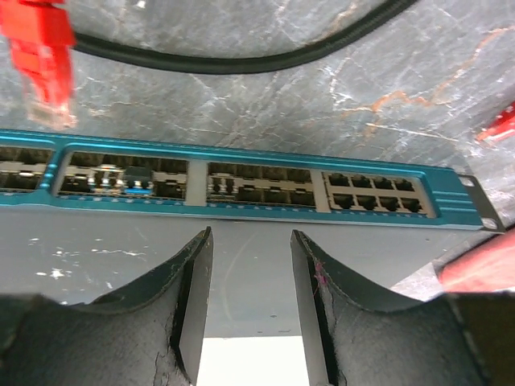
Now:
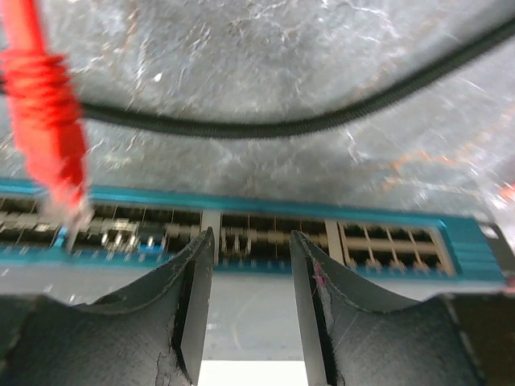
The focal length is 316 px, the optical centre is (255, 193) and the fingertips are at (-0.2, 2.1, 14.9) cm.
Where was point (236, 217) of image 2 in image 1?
[223, 164]
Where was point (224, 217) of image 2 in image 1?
[211, 165]
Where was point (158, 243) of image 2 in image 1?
[146, 185]
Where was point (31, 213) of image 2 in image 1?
[14, 161]
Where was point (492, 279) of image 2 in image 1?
[470, 223]
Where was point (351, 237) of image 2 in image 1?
[336, 186]
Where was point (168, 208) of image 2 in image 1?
[154, 158]
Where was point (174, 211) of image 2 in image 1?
[160, 160]
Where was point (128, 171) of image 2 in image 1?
[113, 117]
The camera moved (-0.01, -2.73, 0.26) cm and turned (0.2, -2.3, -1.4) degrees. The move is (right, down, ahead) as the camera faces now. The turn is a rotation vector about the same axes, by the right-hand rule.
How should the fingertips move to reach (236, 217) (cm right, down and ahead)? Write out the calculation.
Match in image 1: (223, 164)
Lens distortion: small
Corrected for the turn = (223, 164) rotated by (-0.2, 2.3, 1.4) degrees = (236, 165)
Shift in y = 165 − 217 = -52 px
Pixels from centre = 165 − 193 = -28 px
Depth = (focal length × move down − pixels from centre × move ahead) / shift = (316 × (-2.73) − (-28) × 0.26) / (-52) = (-862.68 − (-7.28)) / (-52) = -855.4 / (-52) = 16.4 cm
Right of the camera = (x − centre x) × depth / focal length = (236 − 255) × 16.4 / 316 = -1.0 cm
Down from the camera = (y − centre y) × depth / focal length = (217 − 193) × 16.4 / 316 = 1.2 cm
Offset = (right, down, depth) − fingertips = (-1.0, 1.2, 16.4) − (-0.2, 2.1, 14.9) = (-0.8, -0.9, 1.5) cm
Between the fingers? no
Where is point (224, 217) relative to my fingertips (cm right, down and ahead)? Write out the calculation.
Match in image 1: (211, 165)
Lens distortion: small
Corrected for the turn = (211, 165) rotated by (-0.2, 2.3, 1.4) degrees = (225, 165)
Shift in y = 165 − 217 = -52 px
Pixels from centre = 165 − 193 = -28 px
Depth = (focal length × move down − pixels from centre × move ahead) / shift = (316 × (-2.73) − (-28) × 0.26) / (-52) = (-862.68 − (-7.28)) / (-52) = -855.4 / (-52) = 16.4 cm
Right of the camera = (x − centre x) × depth / focal length = (224 − 255) × 16.4 / 316 = -1.6 cm
Down from the camera = (y − centre y) × depth / focal length = (217 − 193) × 16.4 / 316 = 1.2 cm
Offset = (right, down, depth) − fingertips = (-1.6, 1.2, 16.4) − (-0.2, 2.1, 14.9) = (-1.4, -0.9, 1.5) cm
Between the fingers? no
